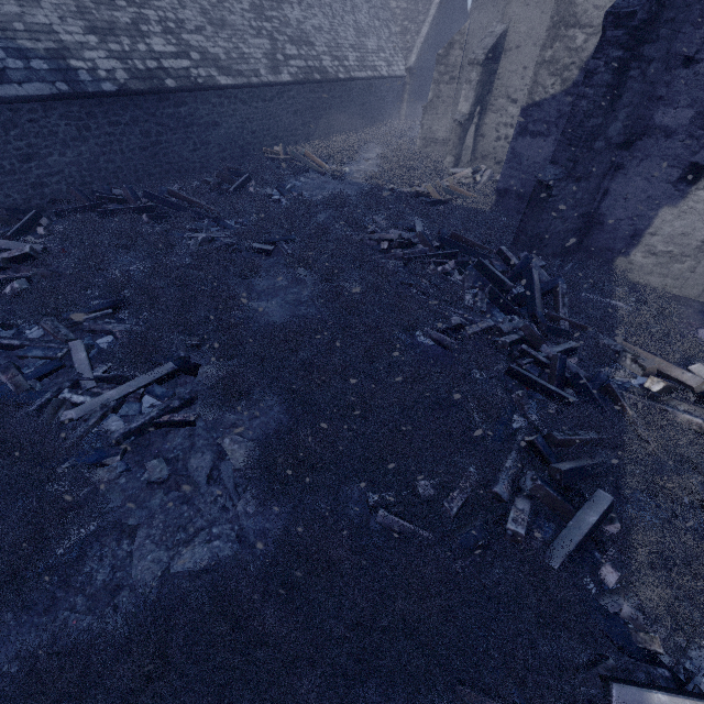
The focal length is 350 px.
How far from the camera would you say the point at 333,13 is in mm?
19000

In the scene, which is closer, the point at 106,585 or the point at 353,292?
the point at 106,585

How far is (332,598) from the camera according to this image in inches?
131

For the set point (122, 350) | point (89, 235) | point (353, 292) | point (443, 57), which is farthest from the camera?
point (443, 57)

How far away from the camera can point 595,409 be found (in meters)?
5.12

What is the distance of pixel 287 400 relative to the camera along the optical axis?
515cm

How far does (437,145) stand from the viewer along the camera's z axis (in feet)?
58.0

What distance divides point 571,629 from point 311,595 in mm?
2429

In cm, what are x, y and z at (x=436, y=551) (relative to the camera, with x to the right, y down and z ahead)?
(88, 209, 368)

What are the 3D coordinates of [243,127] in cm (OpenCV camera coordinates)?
(-434, -901, 1410)

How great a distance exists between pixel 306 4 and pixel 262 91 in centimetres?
769

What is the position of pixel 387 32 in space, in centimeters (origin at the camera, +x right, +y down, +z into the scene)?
(232, -2071, 2281)

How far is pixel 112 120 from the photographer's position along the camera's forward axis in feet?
33.6

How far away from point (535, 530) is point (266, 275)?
6.98 metres

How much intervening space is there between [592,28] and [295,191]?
29.9 ft

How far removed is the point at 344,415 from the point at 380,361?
138 cm

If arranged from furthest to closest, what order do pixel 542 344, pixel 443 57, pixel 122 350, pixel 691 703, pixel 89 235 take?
pixel 443 57, pixel 89 235, pixel 542 344, pixel 122 350, pixel 691 703

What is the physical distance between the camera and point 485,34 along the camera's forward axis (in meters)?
12.9

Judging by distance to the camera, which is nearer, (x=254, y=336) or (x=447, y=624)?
(x=447, y=624)

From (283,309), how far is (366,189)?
7.26m

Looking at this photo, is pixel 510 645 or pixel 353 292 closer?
pixel 510 645

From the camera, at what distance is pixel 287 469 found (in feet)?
13.8

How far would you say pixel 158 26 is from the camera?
11469mm
